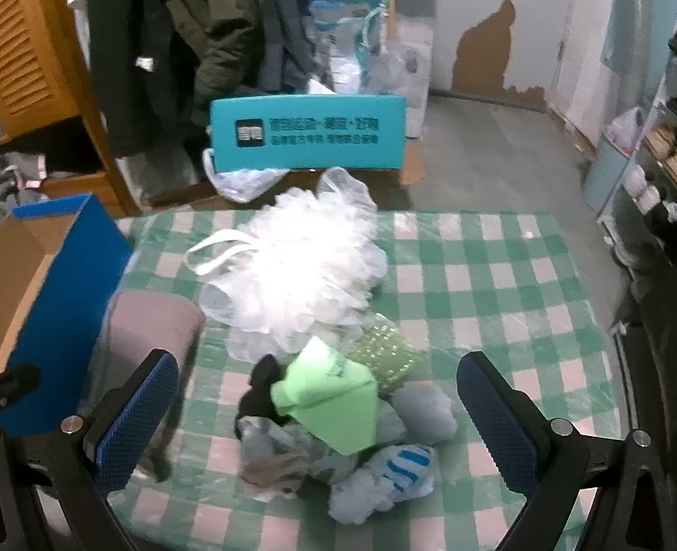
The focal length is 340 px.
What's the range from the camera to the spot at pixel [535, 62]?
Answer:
120.7 centimeters
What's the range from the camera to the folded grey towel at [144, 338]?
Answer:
29.0 centimeters
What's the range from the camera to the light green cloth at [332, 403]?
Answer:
26.1 centimeters
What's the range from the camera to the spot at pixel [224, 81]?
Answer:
47.3 centimeters
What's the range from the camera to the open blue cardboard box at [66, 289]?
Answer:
26.4 centimeters
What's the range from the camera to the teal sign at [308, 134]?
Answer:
53.4 centimeters
